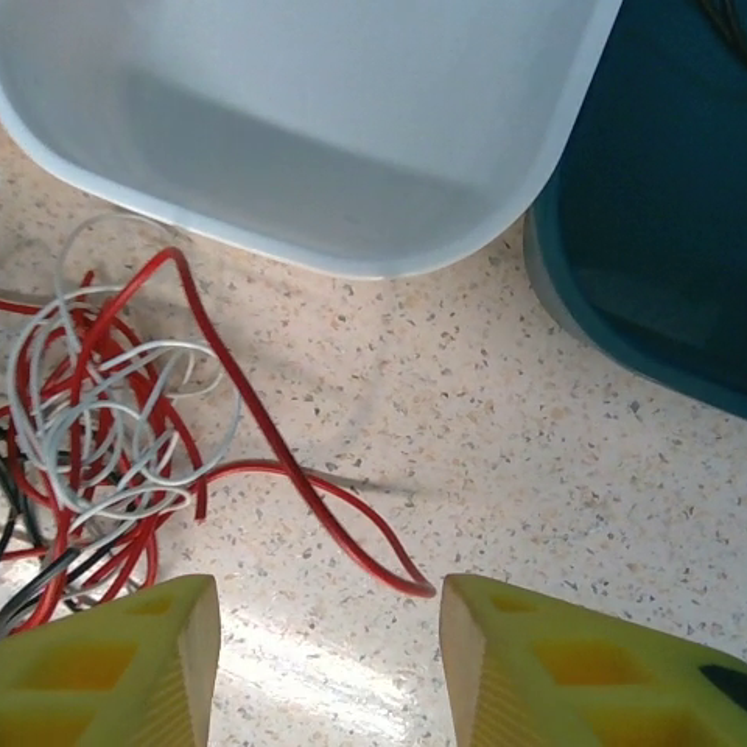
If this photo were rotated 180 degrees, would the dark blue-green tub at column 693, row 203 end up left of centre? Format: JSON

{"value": "yes"}

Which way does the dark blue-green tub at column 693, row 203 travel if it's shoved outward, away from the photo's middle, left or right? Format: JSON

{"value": "right"}

